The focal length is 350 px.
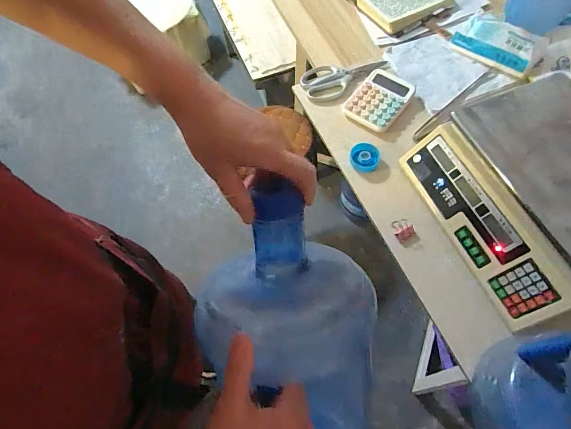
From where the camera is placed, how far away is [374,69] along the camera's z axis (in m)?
0.78

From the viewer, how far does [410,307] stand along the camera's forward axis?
129.6 centimetres

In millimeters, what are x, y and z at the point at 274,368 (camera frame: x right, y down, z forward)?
(-10, 137, 319)

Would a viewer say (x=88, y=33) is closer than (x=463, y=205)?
Yes

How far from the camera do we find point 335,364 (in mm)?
320

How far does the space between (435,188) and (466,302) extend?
19.5 cm

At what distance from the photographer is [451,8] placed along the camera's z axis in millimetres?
895

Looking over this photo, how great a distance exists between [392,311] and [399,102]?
0.86m

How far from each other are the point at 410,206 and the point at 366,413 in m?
0.90

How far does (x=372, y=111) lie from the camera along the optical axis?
0.72 metres

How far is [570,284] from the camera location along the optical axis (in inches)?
18.52

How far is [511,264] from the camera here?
51.7 cm

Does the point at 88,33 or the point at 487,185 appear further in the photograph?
the point at 487,185

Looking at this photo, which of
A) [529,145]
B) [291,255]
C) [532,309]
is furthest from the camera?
[529,145]

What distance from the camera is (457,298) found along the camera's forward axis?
1.839 ft

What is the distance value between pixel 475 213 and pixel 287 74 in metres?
0.96

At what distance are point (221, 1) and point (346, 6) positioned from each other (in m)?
0.84

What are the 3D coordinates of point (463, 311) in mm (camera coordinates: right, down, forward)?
(281, 153, 549)

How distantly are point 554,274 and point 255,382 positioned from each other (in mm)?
440

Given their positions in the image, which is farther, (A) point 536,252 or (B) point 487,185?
(B) point 487,185

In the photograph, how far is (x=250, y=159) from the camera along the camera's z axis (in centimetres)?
30.8

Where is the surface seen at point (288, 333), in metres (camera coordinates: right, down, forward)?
(0.003, 0.107, 0.321)

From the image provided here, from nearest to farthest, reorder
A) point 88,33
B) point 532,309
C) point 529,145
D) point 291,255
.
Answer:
point 88,33 < point 291,255 < point 532,309 < point 529,145
